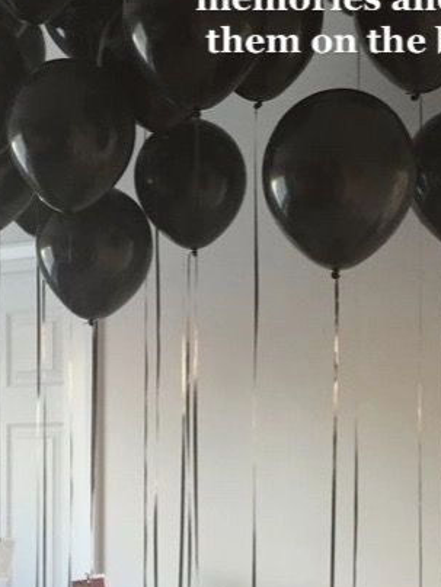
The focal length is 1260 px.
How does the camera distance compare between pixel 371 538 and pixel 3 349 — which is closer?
pixel 371 538

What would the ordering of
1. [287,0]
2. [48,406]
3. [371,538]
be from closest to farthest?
[287,0] → [371,538] → [48,406]

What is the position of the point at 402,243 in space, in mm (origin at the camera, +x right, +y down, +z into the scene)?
(389, -106, 2726)

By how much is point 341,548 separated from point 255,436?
0.33 m

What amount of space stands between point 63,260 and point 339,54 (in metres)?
0.94

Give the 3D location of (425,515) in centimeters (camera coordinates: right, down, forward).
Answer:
(43, 46, 261)

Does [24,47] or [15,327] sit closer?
[24,47]

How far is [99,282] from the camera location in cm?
223

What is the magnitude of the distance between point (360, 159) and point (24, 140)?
0.50 m

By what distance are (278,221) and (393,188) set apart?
178 millimetres

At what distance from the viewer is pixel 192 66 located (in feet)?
5.87

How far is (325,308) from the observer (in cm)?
283

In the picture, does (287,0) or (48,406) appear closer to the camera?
(287,0)

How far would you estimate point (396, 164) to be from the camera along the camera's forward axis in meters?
1.82

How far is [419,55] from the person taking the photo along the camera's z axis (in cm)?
207

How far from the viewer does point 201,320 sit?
3.04m

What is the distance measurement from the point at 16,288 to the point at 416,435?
1.35 metres

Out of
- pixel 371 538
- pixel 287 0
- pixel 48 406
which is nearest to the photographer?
pixel 287 0

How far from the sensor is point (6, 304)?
3.54 m

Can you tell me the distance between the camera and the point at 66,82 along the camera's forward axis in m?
1.94

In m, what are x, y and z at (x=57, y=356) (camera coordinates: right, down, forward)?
(-0.44, 0.17, 3.39)

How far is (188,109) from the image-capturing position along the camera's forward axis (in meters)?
1.89

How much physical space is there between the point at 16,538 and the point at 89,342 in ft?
2.14
